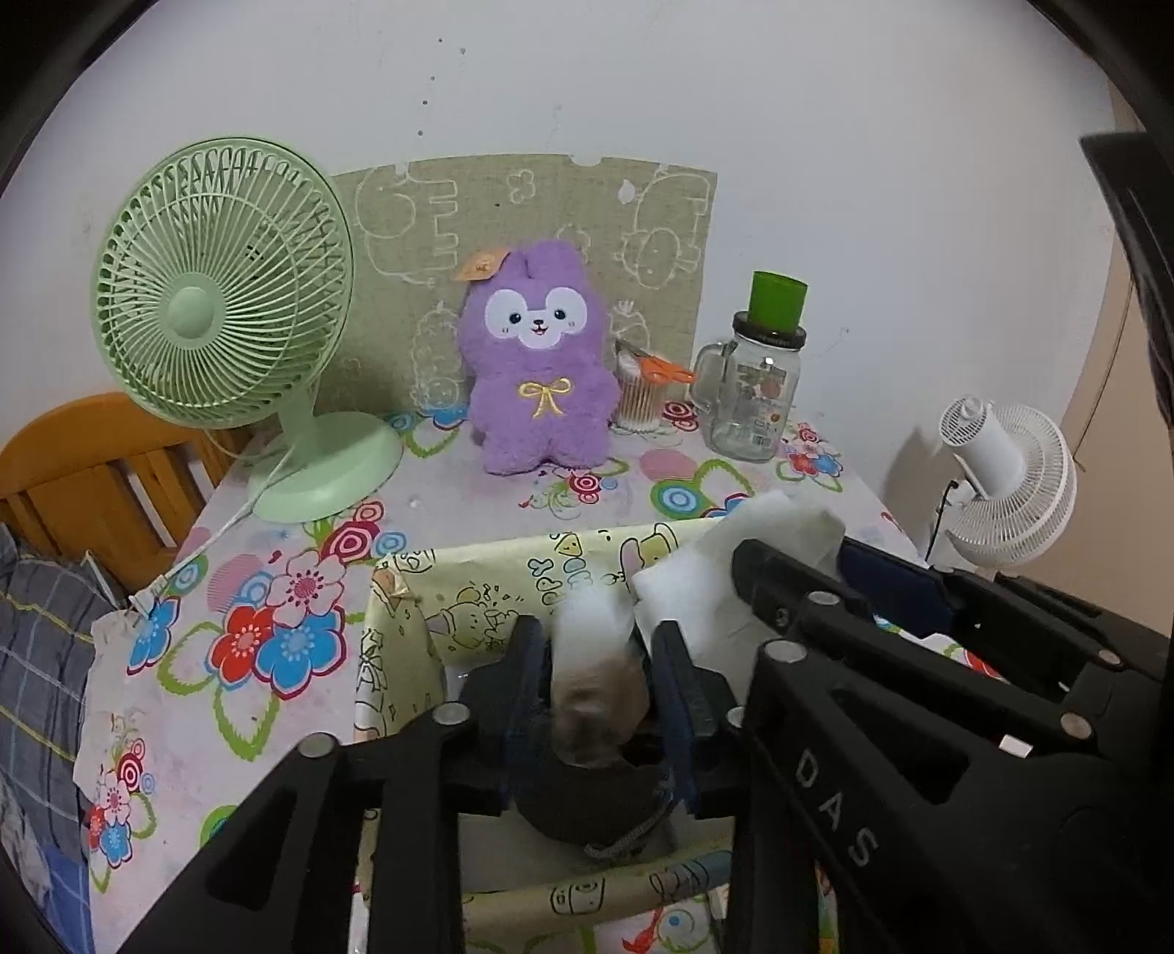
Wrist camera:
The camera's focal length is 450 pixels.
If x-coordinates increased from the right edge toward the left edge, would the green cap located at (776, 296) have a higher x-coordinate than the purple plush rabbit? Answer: No.
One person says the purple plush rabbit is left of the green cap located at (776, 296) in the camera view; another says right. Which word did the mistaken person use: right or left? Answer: Right.
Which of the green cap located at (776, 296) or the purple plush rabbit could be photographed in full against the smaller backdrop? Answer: The green cap.
